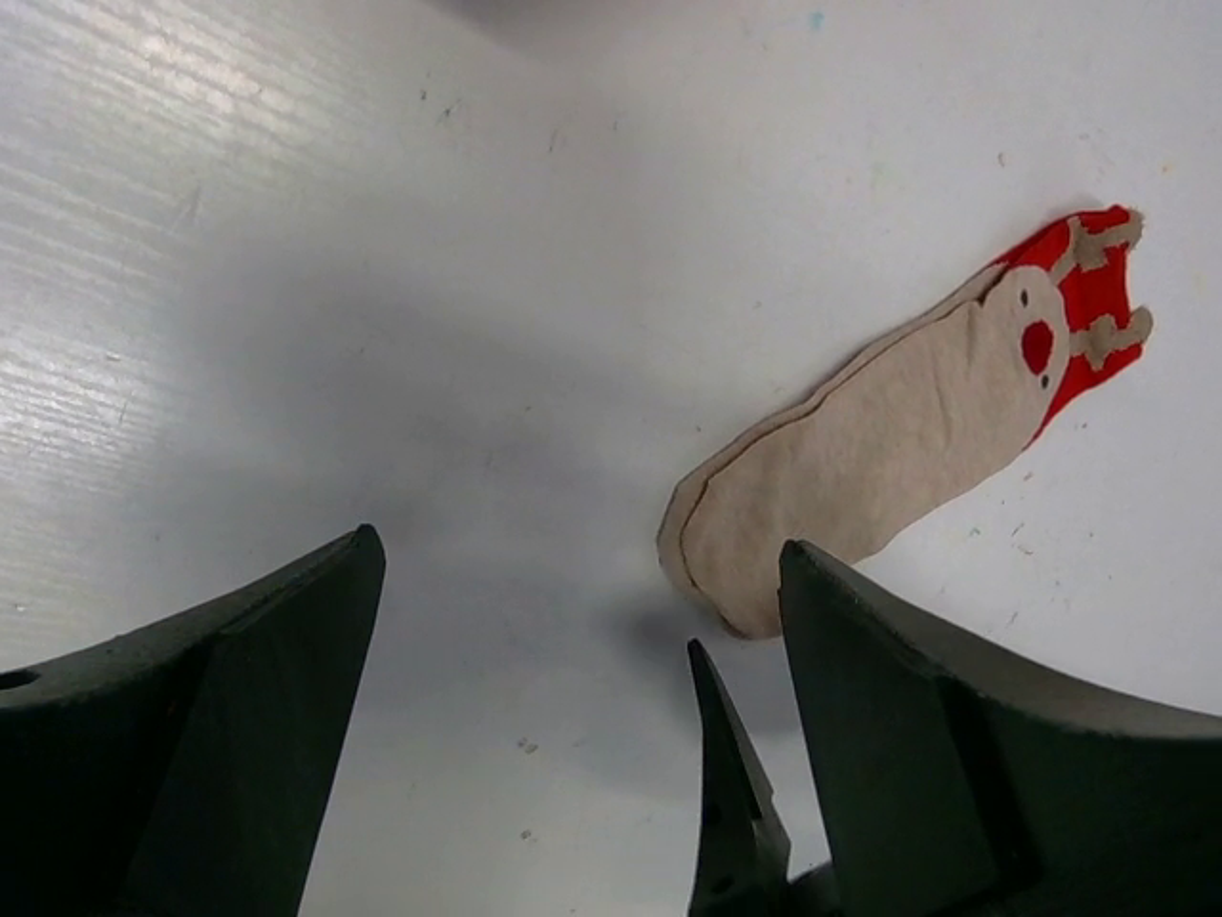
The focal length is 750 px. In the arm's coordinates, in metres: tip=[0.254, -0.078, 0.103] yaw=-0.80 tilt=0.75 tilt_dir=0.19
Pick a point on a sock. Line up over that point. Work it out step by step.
Sock: at (944, 400)
Spot straight below the gripper: (452, 446)
Error right in the picture ≈ 0.202 m
Error up in the picture ≈ 0.002 m
Picture right, in the arm's axes = (cos(yaw), sin(yaw)) = (cos(-0.80), sin(-0.80)) = (0.697, -0.717)
Picture up, in the arm's axes = (-sin(yaw), cos(yaw)) = (0.717, 0.697)
Move = error right × picture right + error up × picture up = 0.202 × (0.697, -0.717) + 0.002 × (0.717, 0.697) = (0.142, -0.143) m
Target = tip + move = (0.254, -0.078) + (0.142, -0.143) = (0.396, -0.221) m
Length of the move = √(0.142² + (-0.143)²) = 0.202 m
Lined up before the move (within 0.02 m)? 0.202 ≥ 0.02, so no
